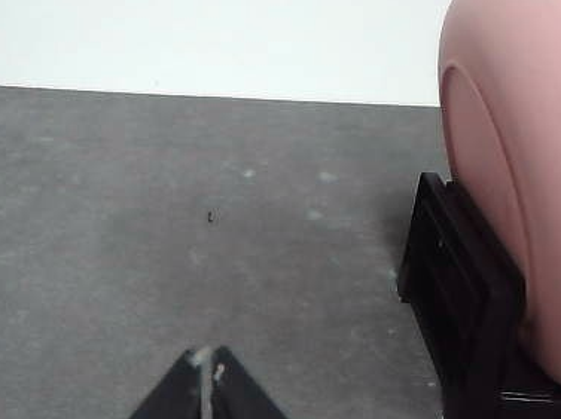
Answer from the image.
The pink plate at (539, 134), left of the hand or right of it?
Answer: Right, as far as I can tell.
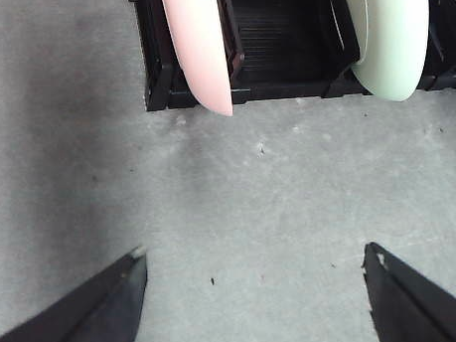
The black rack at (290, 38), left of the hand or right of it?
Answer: Right, as far as I can tell.
